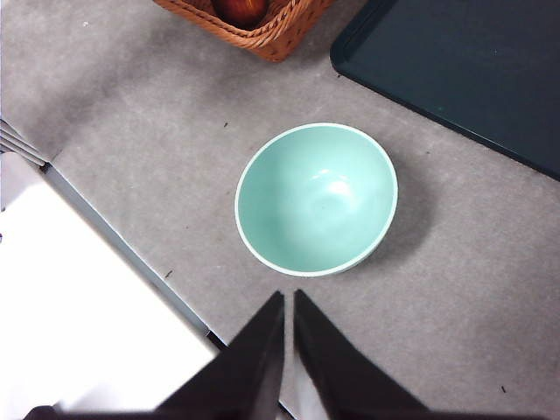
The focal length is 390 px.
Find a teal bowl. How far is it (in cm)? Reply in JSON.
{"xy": [316, 194], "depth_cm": 33.7}
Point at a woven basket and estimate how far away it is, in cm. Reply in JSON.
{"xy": [290, 17], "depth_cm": 34.7}
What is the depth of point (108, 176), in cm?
42.3
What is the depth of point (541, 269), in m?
0.274
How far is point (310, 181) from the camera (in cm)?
33.6
